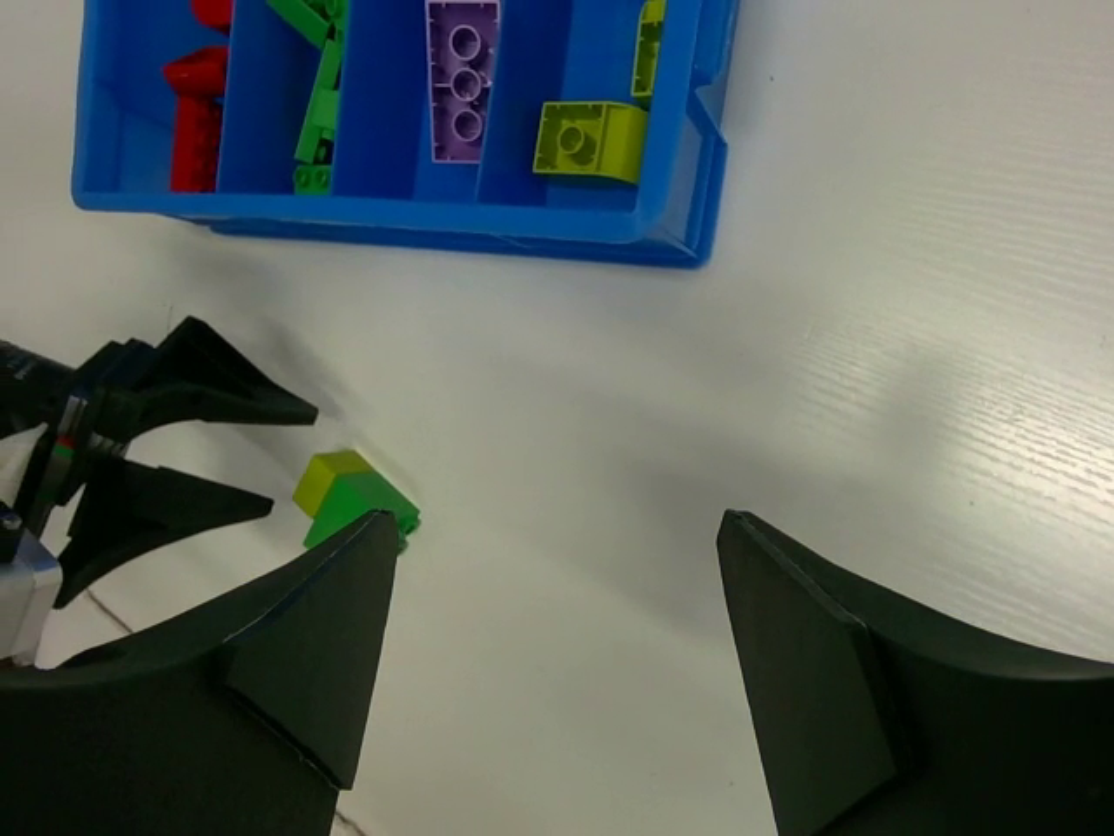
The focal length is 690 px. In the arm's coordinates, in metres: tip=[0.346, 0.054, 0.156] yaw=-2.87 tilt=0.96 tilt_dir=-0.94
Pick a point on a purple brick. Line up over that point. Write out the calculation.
Purple brick: at (462, 25)
Where the gripper would land: (733, 479)
Error right in the image ≈ -0.092 m
Error up in the image ≈ 0.189 m
Image right, in the arm's axes = (cos(yaw), sin(yaw)) = (cos(-2.87), sin(-2.87)) = (-0.963, -0.268)
Image up, in the arm's axes = (-sin(yaw), cos(yaw)) = (0.268, -0.963)
Move = error right × image right + error up × image up = -0.092 × (-0.963, -0.268) + 0.189 × (0.268, -0.963) = (0.139, -0.157) m
New position = tip + move = (0.346, 0.054) + (0.139, -0.157) = (0.485, -0.103) m
Distance to move = √(0.139² + (-0.157)²) = 0.210 m
Lined up already (within 0.02 m)? 0.210 ≥ 0.02, so no
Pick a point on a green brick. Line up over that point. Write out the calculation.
Green brick: at (357, 495)
Where the gripper would land: (733, 479)
Error right in the image ≈ -0.191 m
Error up in the image ≈ -0.011 m
Image right, in the arm's axes = (cos(yaw), sin(yaw)) = (cos(-2.87), sin(-2.87)) = (-0.963, -0.268)
Image up, in the arm's axes = (-sin(yaw), cos(yaw)) = (0.268, -0.963)
Move = error right × image right + error up × image up = -0.191 × (-0.963, -0.268) + (-0.011) × (0.268, -0.963) = (0.181, 0.062) m
New position = tip + move = (0.346, 0.054) + (0.181, 0.062) = (0.527, 0.116) m
Distance to move = √(0.181² + 0.062²) = 0.191 m
Lined up already (within 0.02 m)? 0.191 ≥ 0.02, so no
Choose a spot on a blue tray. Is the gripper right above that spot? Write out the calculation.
Blue tray: at (566, 51)
Where the gripper would land: (733, 479)
Error right in the image ≈ -0.071 m
Error up in the image ≈ 0.199 m
Image right, in the arm's axes = (cos(yaw), sin(yaw)) = (cos(-2.87), sin(-2.87)) = (-0.963, -0.268)
Image up, in the arm's axes = (-sin(yaw), cos(yaw)) = (0.268, -0.963)
Move = error right × image right + error up × image up = -0.071 × (-0.963, -0.268) + 0.199 × (0.268, -0.963) = (0.122, -0.173) m
New position = tip + move = (0.346, 0.054) + (0.122, -0.173) = (0.468, -0.119) m
Distance to move = √(0.122² + (-0.173)²) = 0.212 m
Lined up (within 0.02 m)? 0.212 ≥ 0.02, so no
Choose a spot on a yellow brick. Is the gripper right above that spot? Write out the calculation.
Yellow brick: at (342, 462)
Where the gripper would land: (733, 479)
Error right in the image ≈ -0.211 m
Error up in the image ≈ 0.006 m
Image right, in the arm's axes = (cos(yaw), sin(yaw)) = (cos(-2.87), sin(-2.87)) = (-0.963, -0.268)
Image up, in the arm's axes = (-sin(yaw), cos(yaw)) = (0.268, -0.963)
Move = error right × image right + error up × image up = -0.211 × (-0.963, -0.268) + 0.006 × (0.268, -0.963) = (0.205, 0.051) m
New position = tip + move = (0.346, 0.054) + (0.205, 0.051) = (0.551, 0.105) m
Distance to move = √(0.205² + 0.051²) = 0.211 m
Lined up (within 0.02 m)? 0.211 ≥ 0.02, so no
